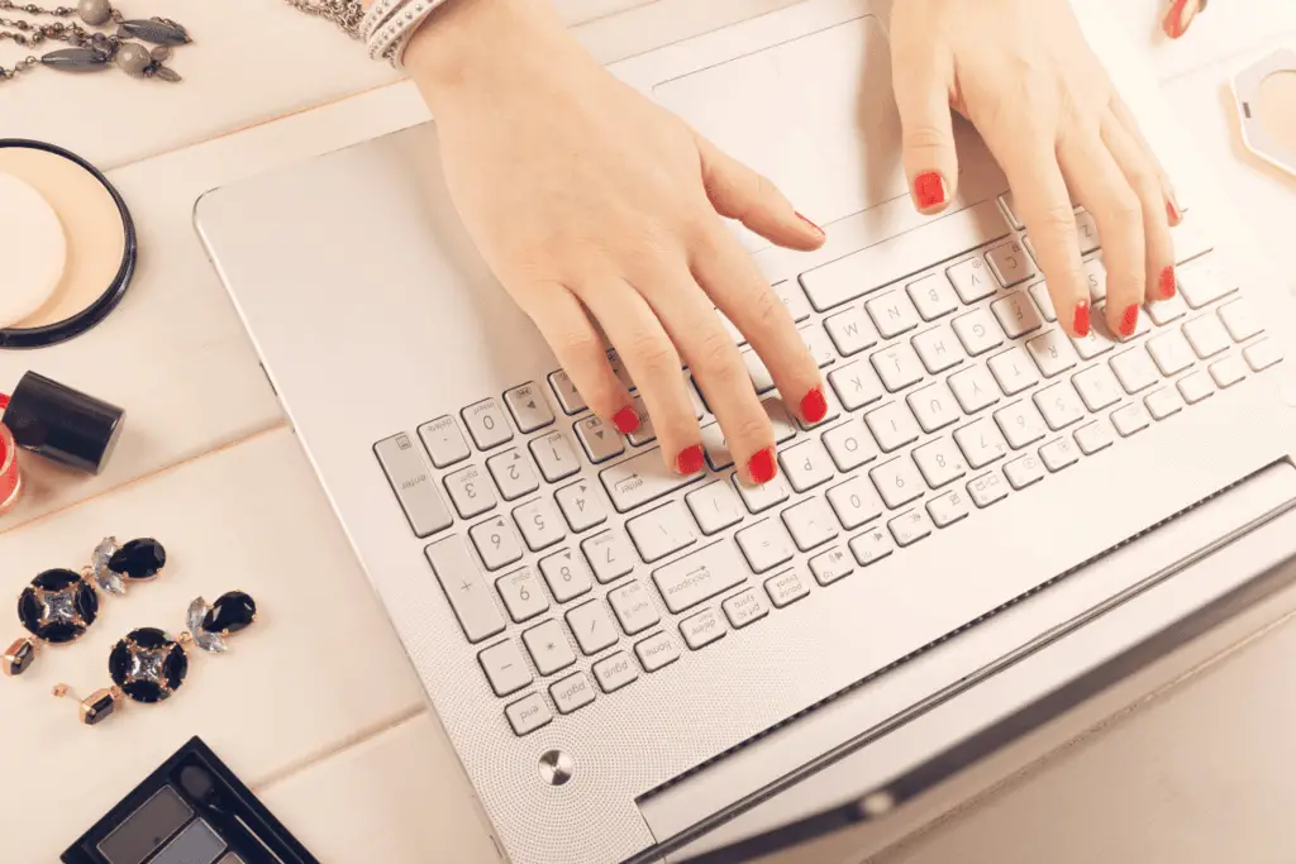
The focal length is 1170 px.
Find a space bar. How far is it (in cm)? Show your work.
Position in the image: (903, 254)
Edges: (806, 292), (1001, 215)
Apparent size = √((1001 - 806)² + (292 - 215)²) = 210 px
Real size ≈ 8.7 cm
Depth = focal length × real size / apparent size = 1170 × 8.7 / 210 = 48.5 cm
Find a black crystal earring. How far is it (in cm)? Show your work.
Position in the image: (163, 655)
Edges: (81, 710), (252, 598)
Apparent size = √((252 - 81)² + (710 - 598)²) = 204 px
Real size ≈ 7.7 cm
Depth = focal length × real size / apparent size = 1170 × 7.7 / 204 = 44.2 cm
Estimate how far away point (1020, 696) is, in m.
0.443
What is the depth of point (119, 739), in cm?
43.7
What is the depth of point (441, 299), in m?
0.455
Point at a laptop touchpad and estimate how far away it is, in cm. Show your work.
Position in the image: (806, 117)
Edges: (653, 89), (900, 146)
Apparent size = √((900 - 653)² + (146 - 89)²) = 253 px
Real size ≈ 10.9 cm
Depth = focal length × real size / apparent size = 1170 × 10.9 / 253 = 50.4 cm
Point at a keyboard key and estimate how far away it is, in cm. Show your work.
Position in the image: (465, 588)
Edges: (439, 540), (490, 636)
Apparent size = √((490 - 439)² + (636 - 540)²) = 109 px
Real size ≈ 3.9 cm
Depth = focal length × real size / apparent size = 1170 × 3.9 / 109 = 41.9 cm
